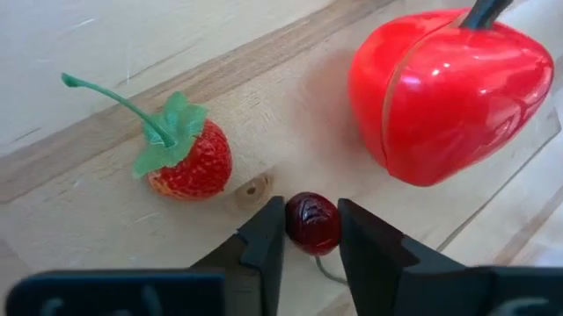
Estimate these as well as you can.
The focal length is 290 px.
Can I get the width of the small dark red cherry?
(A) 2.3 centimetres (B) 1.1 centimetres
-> A
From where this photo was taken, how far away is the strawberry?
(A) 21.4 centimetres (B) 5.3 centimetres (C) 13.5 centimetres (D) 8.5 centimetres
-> D
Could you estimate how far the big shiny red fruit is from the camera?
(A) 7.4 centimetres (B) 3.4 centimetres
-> A
